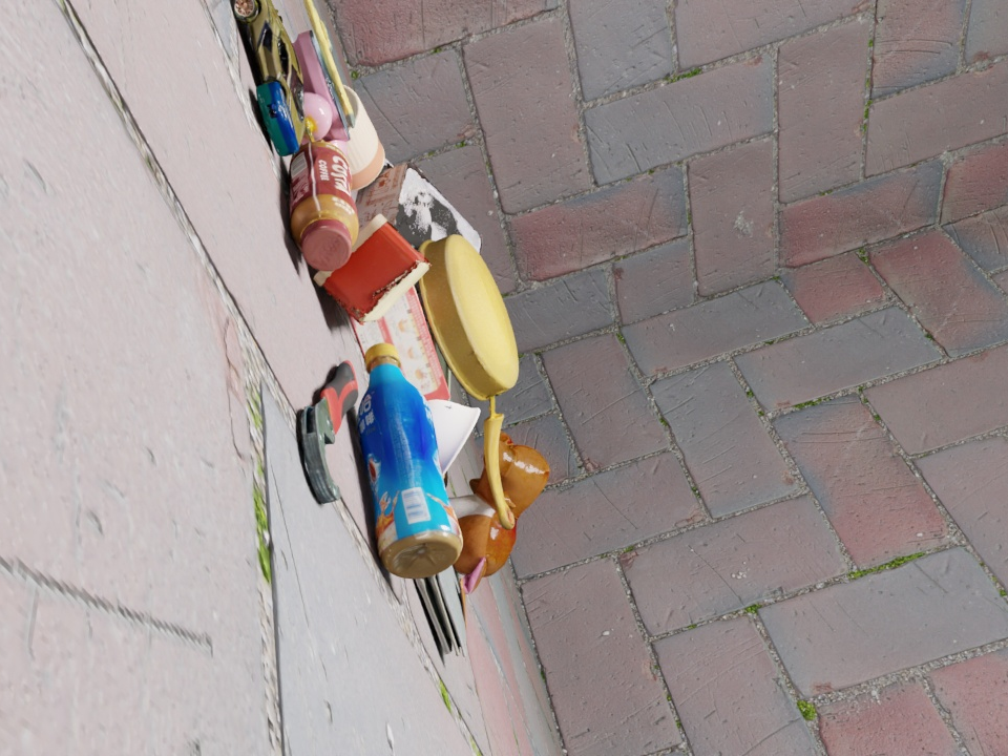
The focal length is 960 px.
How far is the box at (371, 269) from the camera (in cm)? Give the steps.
Endpoints: (406, 239), (340, 306)
Real size ~ 8.9 cm
Size in pixels = sqrt((406 - 340)**2 + (306 - 239)**2) = 94 px
Distance = focal length * real size / size in pixels = 960 * 8.9 / 94 = 90.9 cm
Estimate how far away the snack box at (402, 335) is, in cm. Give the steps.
Endpoints: (408, 289), (449, 399)
Real size ~ 12.7 cm
Size in pixels = sqrt((449 - 408)**2 + (399 - 289)**2) = 117 px
Distance = focal length * real size / size in pixels = 960 * 12.7 / 117 = 104.2 cm
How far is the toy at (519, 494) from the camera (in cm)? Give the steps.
Endpoints: (536, 449), (463, 590)
Real size ~ 20.7 cm
Size in pixels = sqrt((536 - 463)**2 + (590 - 449)**2) = 159 px
Distance = focal length * real size / size in pixels = 960 * 20.7 / 159 = 125.0 cm
